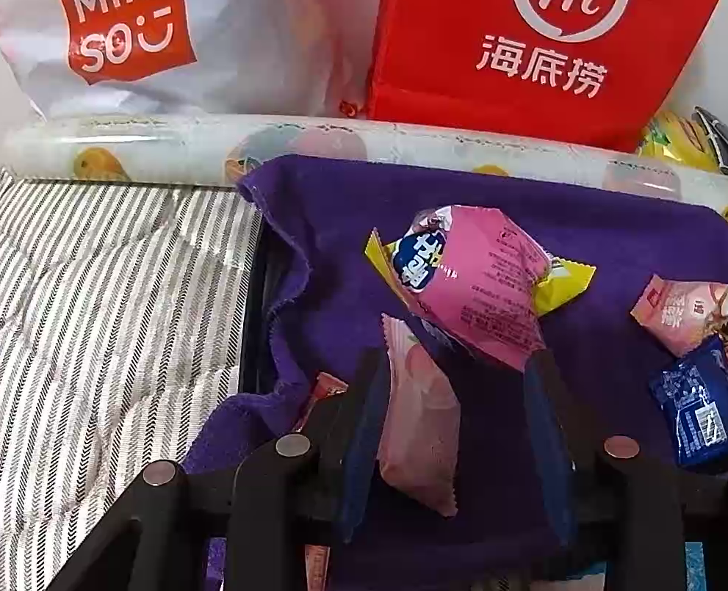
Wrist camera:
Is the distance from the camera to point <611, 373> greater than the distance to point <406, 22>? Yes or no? No.
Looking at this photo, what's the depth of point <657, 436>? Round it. Approximately 19 centimetres.
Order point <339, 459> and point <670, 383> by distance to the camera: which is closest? Point <339, 459>.
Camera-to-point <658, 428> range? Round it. Approximately 19 centimetres.
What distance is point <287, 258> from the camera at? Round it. Approximately 21 centimetres.
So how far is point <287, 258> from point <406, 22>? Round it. Approximately 17 centimetres.
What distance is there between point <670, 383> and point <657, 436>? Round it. Approximately 3 centimetres.
